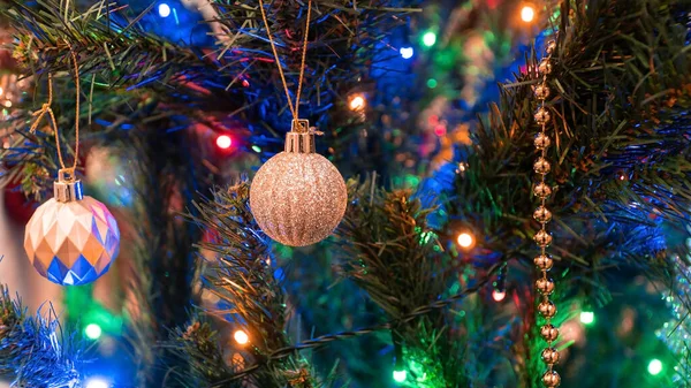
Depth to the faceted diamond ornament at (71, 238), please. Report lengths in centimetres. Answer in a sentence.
From the lens, the faceted diamond ornament at (71, 238) is about 52.9 cm away.
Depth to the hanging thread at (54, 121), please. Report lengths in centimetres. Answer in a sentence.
From the lens, the hanging thread at (54, 121) is about 54.0 cm away.
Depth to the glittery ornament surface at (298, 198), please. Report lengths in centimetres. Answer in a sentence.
From the lens, the glittery ornament surface at (298, 198) is about 48.8 cm away.
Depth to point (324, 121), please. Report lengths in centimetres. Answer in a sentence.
From the lens, point (324, 121) is about 60.7 cm away.
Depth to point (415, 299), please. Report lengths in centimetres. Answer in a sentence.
From the lens, point (415, 299) is about 56.8 cm away.
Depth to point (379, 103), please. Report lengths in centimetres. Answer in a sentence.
From the lens, point (379, 103) is about 65.7 cm away.
